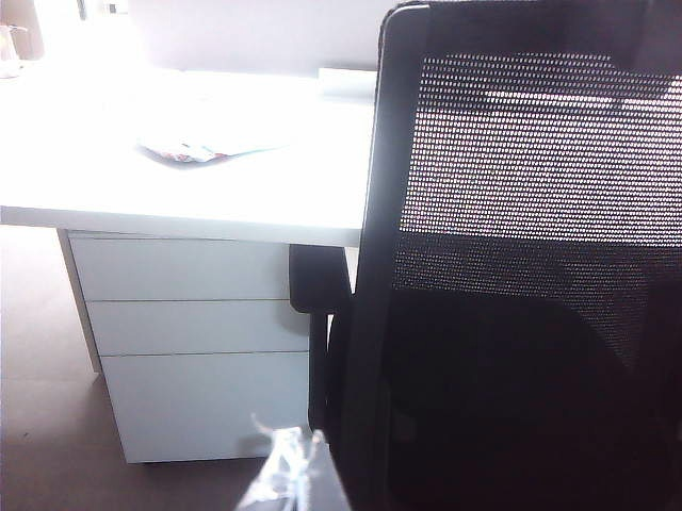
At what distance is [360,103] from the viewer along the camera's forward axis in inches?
40.25

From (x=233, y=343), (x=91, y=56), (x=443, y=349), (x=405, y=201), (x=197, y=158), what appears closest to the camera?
(x=405, y=201)

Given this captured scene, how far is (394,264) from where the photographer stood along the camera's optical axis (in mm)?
459

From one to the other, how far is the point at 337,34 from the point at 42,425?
114.3cm

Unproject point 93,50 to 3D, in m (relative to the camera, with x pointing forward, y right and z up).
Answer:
(1.215, -0.642, 0.517)

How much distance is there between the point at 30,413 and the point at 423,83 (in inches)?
50.61

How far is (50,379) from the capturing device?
128.5cm

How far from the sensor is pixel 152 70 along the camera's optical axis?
111.9cm

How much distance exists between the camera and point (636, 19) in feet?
1.022

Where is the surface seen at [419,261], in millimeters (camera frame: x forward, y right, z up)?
(457, 66, -4)

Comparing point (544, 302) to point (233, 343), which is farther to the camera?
point (233, 343)

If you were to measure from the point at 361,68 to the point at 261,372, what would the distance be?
0.702 metres

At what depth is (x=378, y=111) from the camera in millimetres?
375

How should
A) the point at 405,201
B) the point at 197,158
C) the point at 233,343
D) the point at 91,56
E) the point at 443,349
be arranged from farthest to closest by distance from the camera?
the point at 91,56, the point at 233,343, the point at 197,158, the point at 443,349, the point at 405,201

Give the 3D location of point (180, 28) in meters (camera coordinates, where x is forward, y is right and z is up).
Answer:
(1.066, -0.371, 0.502)

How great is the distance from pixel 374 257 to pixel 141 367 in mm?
683

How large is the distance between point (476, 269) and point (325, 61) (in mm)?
796

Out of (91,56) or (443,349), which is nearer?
(443,349)

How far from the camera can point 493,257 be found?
0.457 metres

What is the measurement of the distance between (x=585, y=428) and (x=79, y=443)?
1.085 metres

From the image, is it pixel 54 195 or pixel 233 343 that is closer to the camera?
pixel 54 195

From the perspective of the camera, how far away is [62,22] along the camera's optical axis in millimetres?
1119

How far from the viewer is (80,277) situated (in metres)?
0.829
